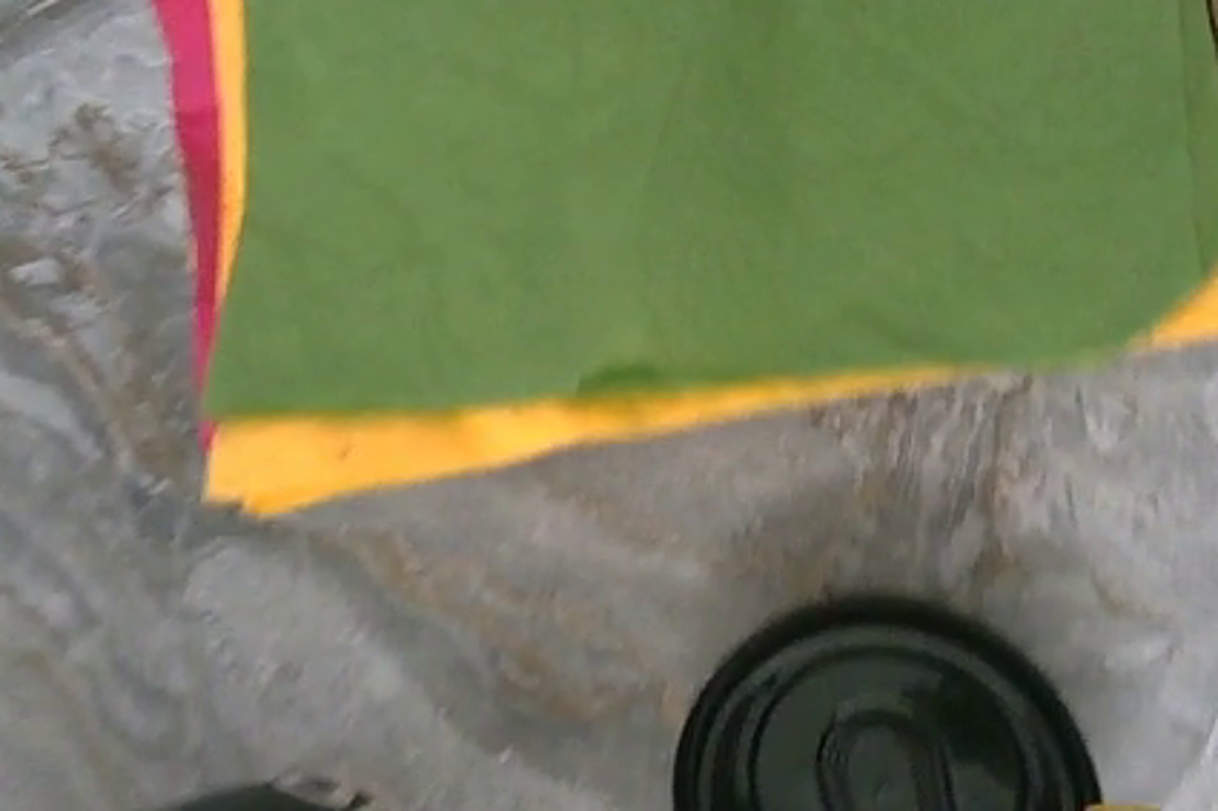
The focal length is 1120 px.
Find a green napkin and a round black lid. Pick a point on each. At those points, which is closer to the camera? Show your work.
Green napkin: at (686, 70), depth ≈ 21.1 cm
Round black lid: at (881, 772), depth ≈ 25.2 cm
Depths: 21.1 < 25.2
Closer to the camera: green napkin
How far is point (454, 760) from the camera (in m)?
0.295
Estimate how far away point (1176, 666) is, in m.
0.251
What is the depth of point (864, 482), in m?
0.268
